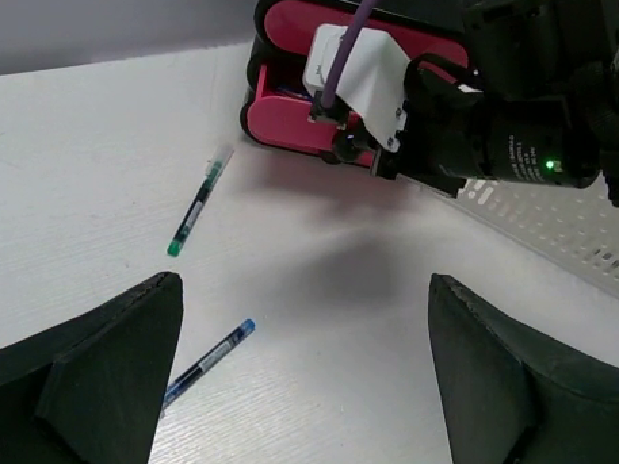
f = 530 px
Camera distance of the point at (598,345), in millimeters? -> 513 mm.
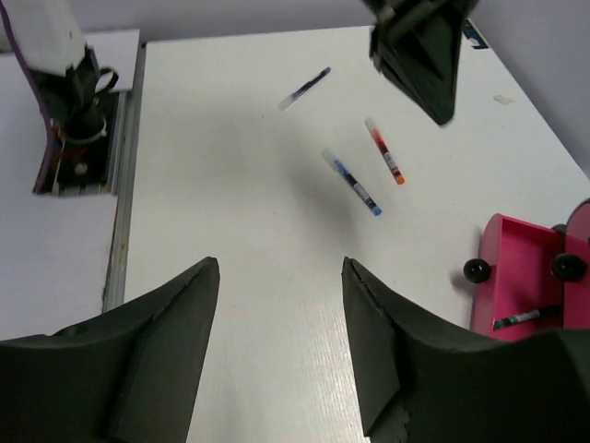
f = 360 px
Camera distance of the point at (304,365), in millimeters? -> 412 mm.
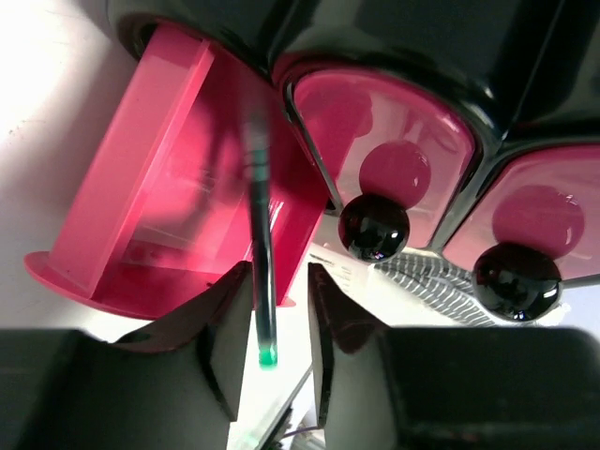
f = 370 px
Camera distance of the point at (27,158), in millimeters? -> 111 mm.
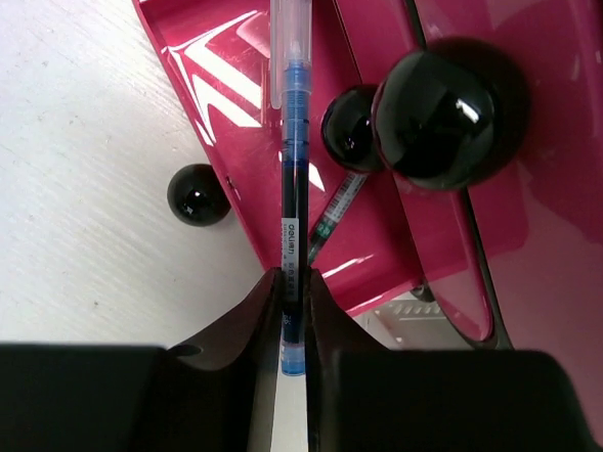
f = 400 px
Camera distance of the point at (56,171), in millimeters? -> 216 mm.
